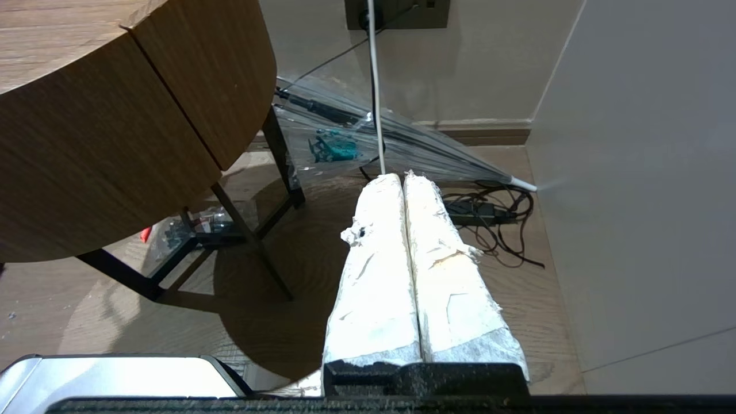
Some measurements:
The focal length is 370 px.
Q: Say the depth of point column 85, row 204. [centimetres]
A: 28
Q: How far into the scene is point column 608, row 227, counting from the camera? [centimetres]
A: 55
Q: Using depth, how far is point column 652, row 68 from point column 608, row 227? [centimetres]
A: 22
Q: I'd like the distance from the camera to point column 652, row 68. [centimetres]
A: 44
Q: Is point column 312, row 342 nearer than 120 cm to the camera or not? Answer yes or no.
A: yes
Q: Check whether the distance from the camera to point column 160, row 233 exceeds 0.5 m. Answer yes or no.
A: yes
